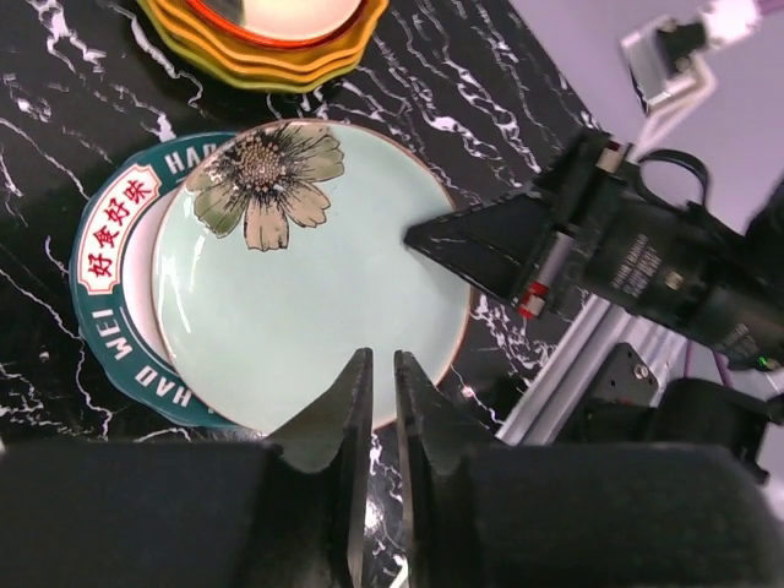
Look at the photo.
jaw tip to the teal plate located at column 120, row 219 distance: 23.3 cm
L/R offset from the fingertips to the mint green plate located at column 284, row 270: 6.8 cm to the left
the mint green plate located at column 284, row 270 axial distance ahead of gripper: 12.9 cm
